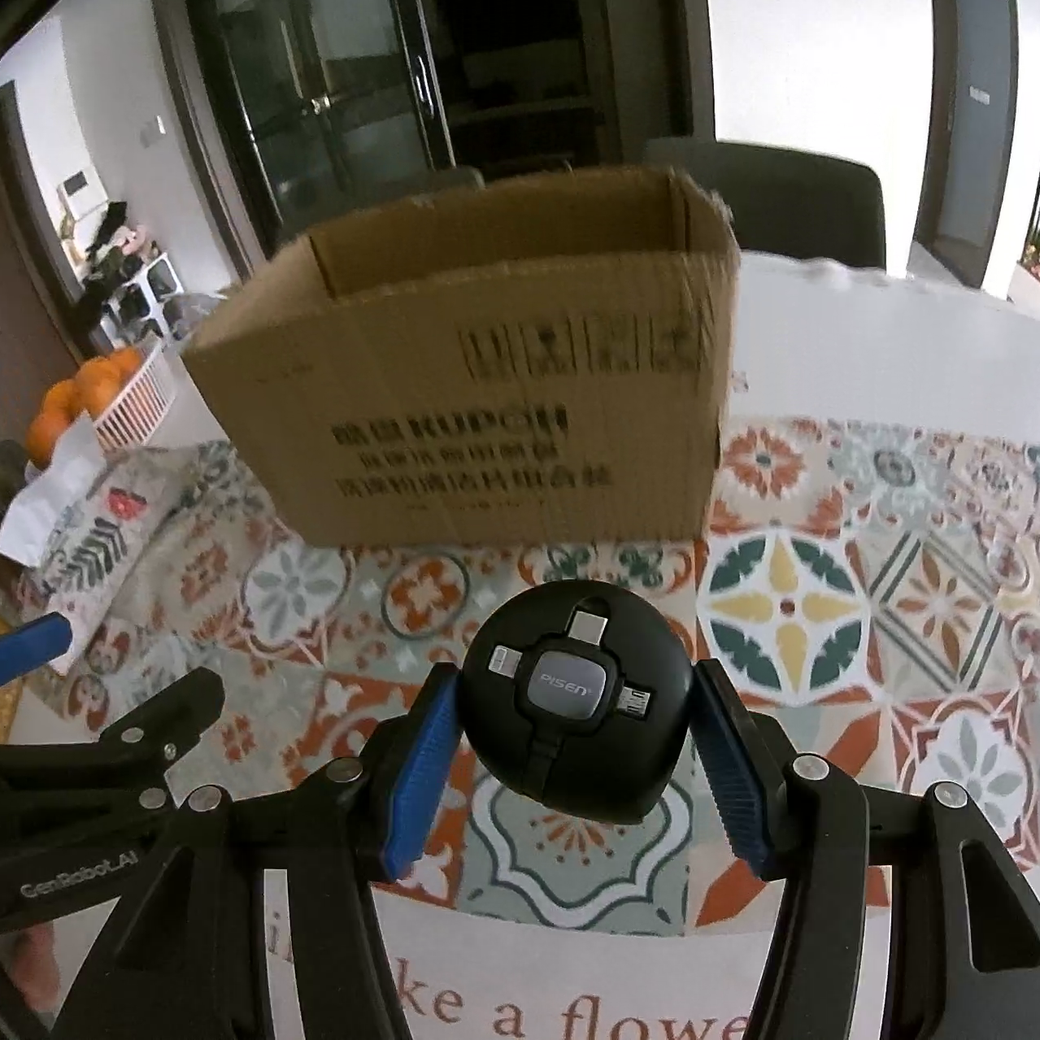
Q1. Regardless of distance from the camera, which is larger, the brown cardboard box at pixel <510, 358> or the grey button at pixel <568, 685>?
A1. brown cardboard box

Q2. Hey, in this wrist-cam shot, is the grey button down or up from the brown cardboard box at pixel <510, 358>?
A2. down

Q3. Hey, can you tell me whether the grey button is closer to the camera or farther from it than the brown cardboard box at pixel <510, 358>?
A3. closer

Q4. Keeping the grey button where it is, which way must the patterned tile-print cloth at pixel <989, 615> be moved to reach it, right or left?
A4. left

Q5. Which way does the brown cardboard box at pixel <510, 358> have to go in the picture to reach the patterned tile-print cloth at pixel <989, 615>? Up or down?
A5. down

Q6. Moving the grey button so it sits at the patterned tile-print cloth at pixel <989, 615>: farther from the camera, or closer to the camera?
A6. farther

